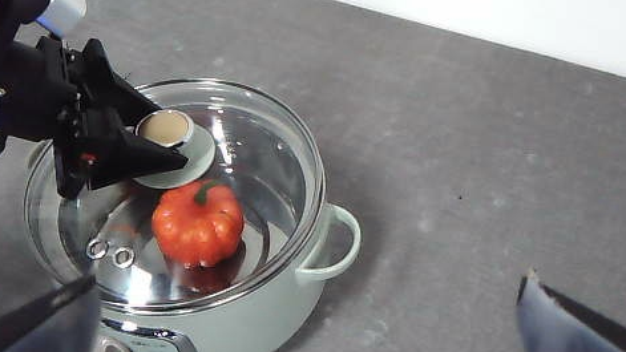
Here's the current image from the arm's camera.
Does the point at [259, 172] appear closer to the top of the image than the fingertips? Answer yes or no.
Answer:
Yes
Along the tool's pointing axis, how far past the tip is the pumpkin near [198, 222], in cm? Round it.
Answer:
35 cm
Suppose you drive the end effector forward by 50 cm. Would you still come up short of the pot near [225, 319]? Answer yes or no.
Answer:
No
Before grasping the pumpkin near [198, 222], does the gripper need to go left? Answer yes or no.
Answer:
Yes
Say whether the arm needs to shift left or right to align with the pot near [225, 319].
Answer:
Left
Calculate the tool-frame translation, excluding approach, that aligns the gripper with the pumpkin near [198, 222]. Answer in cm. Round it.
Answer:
Left: 10 cm, down: 15 cm
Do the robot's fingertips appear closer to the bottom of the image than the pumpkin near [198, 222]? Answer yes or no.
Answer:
Yes
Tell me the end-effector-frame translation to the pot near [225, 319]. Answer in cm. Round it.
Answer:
Left: 6 cm, down: 19 cm, forward: 26 cm
